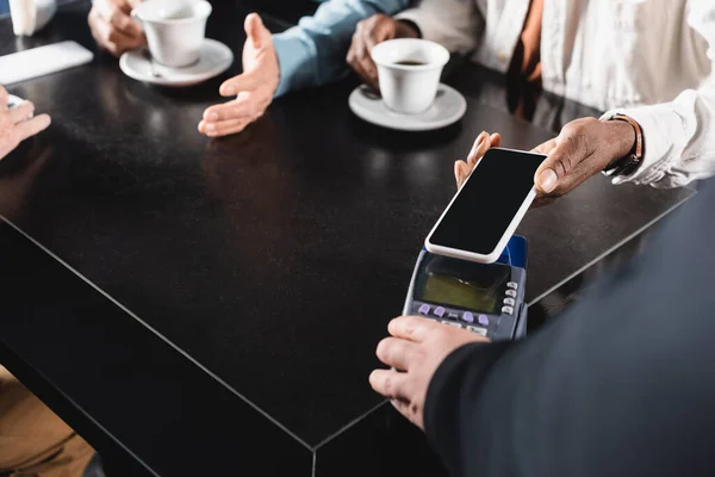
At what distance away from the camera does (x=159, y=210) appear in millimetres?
1040

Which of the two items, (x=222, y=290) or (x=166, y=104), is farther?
(x=166, y=104)

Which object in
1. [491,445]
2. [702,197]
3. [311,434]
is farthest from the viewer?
[311,434]

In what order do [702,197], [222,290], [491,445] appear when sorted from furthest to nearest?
[222,290]
[491,445]
[702,197]

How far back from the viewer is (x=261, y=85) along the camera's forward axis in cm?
128

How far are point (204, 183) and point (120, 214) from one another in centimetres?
12

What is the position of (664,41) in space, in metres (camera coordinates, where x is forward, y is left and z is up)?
(1.33, -0.48, 0.31)

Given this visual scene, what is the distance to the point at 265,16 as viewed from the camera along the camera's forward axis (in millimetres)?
1638

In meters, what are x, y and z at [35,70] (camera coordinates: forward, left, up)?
(1.36, 0.51, 0.27)

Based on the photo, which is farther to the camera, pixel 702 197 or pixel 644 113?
pixel 644 113

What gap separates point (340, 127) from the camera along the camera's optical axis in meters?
1.25

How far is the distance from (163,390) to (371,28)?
2.50 feet

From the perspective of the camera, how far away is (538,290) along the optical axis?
36.4 inches

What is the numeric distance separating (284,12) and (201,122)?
588 millimetres

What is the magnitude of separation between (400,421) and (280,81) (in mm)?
696

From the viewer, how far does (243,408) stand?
76 cm

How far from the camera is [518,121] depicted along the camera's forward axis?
1250 millimetres

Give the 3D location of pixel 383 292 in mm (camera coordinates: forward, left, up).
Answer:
(906, -27, -58)

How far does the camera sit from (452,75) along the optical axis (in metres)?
1.41

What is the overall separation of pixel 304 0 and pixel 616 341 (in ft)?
4.72

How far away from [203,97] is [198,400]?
661 millimetres

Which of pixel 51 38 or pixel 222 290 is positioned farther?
pixel 51 38

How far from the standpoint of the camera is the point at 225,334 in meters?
0.84
